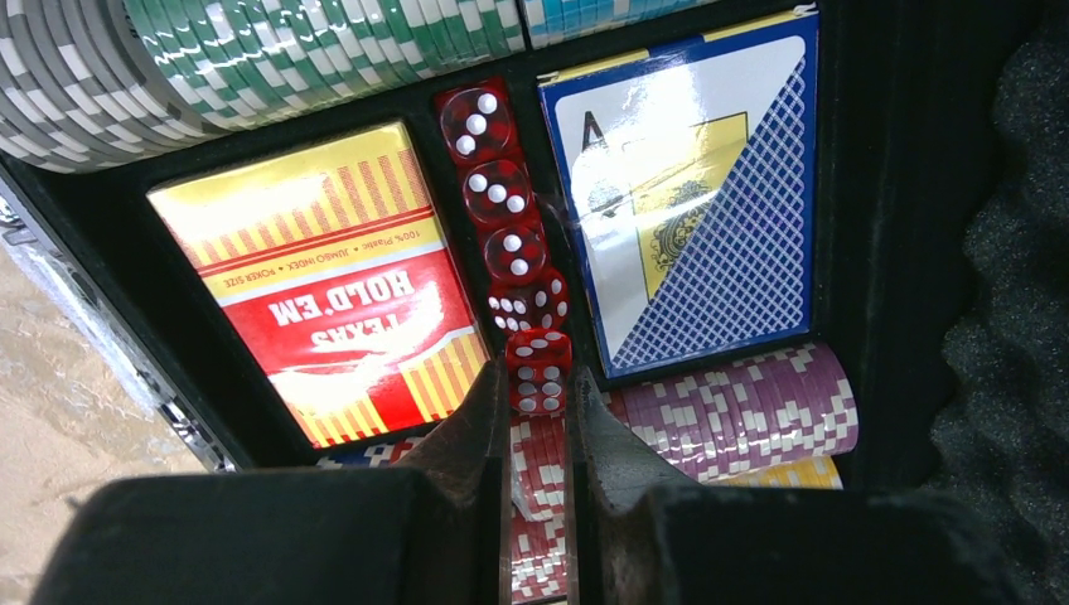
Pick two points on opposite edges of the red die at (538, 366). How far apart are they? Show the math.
Physical size ~ 2.2 cm
Opposite edges: (538, 329), (538, 412)
Apparent size = 412 - 329 = 83 px
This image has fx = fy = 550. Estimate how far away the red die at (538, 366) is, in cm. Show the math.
Distance = focal length * physical size / apparent size = 550 * 2.2 / 83 = 14.6 cm
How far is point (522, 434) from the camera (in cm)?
17.4
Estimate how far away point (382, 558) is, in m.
0.034
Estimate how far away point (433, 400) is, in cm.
17.1
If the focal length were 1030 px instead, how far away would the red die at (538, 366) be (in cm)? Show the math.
Distance = focal length * physical size / apparent size = 1030 * 2.2 / 83 = 27.3 cm
